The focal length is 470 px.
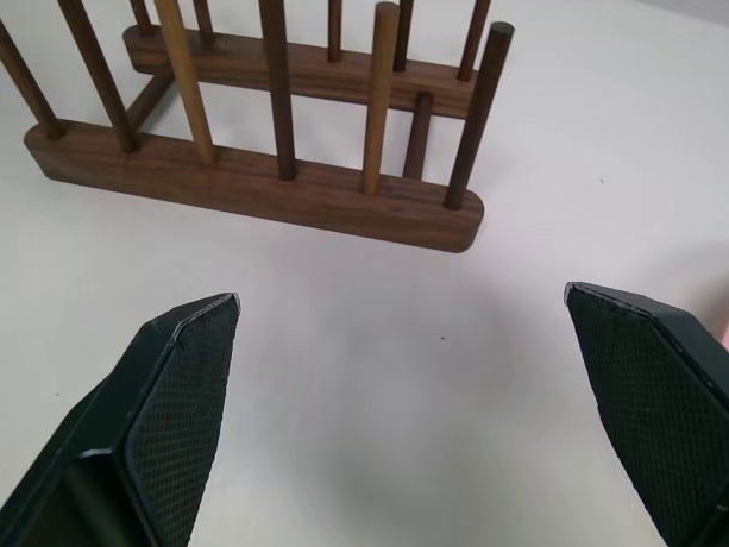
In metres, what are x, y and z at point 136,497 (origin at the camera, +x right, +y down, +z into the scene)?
(-0.029, 0.029, 0.059)

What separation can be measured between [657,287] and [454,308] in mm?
90

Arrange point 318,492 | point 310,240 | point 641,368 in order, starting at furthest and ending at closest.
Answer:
point 310,240, point 318,492, point 641,368

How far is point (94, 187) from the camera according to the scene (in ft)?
0.739

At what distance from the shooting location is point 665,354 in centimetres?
7.1

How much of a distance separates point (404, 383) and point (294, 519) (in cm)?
6.0

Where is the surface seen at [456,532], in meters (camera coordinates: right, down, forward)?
(0.029, 0.082, 0.148)

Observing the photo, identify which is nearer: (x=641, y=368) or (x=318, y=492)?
(x=641, y=368)

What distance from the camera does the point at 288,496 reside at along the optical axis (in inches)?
5.93

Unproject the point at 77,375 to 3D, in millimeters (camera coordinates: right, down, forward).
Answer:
(-105, 37, 169)

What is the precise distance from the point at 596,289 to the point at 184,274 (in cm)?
16.0

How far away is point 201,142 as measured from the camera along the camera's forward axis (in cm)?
20.2

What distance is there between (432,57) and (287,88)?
0.556 feet

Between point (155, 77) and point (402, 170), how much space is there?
0.150 m

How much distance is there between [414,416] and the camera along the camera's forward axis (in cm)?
16.9

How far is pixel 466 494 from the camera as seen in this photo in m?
0.154

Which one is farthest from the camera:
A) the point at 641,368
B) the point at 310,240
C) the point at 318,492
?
the point at 310,240

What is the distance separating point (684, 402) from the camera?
0.067 meters

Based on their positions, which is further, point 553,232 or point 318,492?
point 553,232

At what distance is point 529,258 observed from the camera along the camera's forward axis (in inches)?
8.36

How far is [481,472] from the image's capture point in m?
0.158

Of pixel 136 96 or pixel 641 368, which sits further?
pixel 136 96

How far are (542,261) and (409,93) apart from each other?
12.2 centimetres
